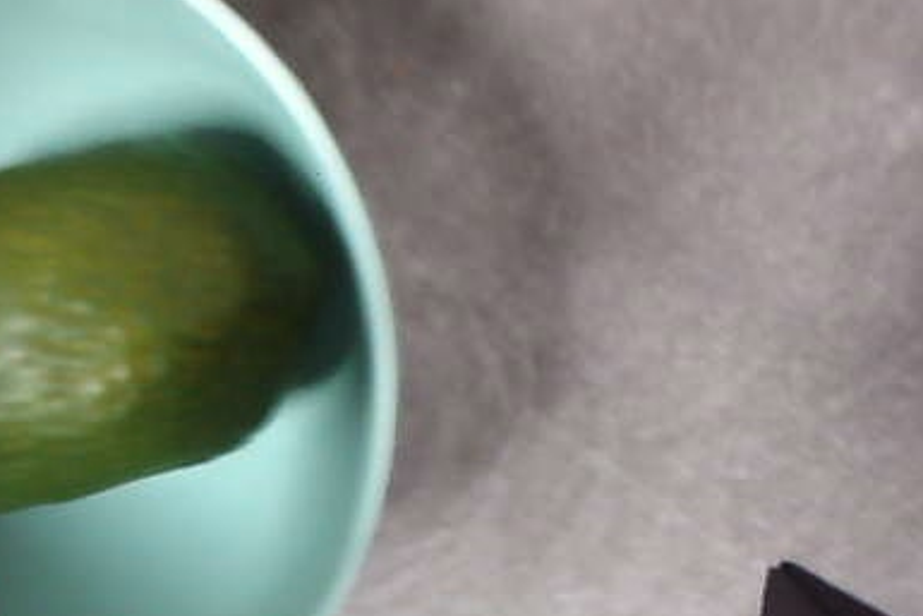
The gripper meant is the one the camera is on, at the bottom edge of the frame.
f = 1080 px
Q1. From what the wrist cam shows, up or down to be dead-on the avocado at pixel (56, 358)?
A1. up

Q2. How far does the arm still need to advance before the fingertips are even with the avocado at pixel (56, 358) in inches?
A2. 1.0 in

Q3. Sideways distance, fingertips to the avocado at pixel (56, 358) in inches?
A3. left 1.7 in

